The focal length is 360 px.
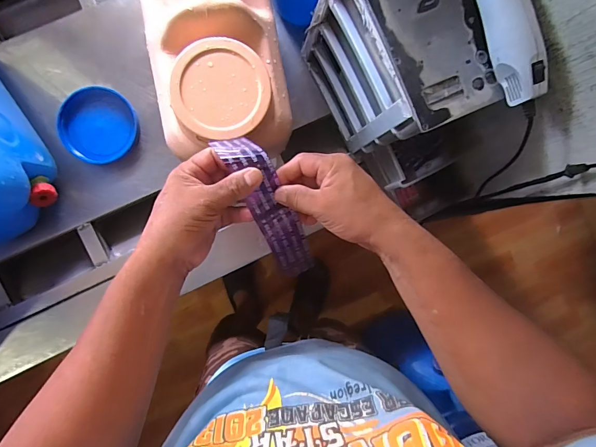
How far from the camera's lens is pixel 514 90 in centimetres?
39.4

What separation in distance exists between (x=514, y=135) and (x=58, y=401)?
0.56 m

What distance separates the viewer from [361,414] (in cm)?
29.1

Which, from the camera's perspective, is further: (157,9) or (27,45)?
(27,45)

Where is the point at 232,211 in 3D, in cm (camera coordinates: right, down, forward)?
(-6.8, -1.3, 37.2)

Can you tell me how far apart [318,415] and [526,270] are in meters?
1.40

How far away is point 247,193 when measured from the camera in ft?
1.06

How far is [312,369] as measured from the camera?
0.33 metres

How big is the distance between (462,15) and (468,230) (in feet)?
3.96

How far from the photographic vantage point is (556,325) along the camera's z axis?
4.695 ft

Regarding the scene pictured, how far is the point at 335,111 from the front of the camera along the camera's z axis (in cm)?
63.4

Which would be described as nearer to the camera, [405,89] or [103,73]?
[405,89]

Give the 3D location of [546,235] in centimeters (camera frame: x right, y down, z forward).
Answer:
(93.2, 4.6, 140.7)

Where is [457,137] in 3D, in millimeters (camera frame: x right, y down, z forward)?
(230, -125, 536)

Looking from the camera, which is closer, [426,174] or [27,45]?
[426,174]

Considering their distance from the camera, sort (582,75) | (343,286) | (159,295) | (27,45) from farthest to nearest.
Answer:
(343,286) > (27,45) > (582,75) > (159,295)

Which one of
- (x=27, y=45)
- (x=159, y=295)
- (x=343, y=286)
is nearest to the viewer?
(x=159, y=295)

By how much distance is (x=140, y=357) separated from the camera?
0.978ft

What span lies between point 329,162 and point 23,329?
61.5 centimetres

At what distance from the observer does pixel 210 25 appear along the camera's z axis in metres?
0.39

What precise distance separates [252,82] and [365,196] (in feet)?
0.57

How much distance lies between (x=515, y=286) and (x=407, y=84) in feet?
4.26

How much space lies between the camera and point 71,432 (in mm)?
257
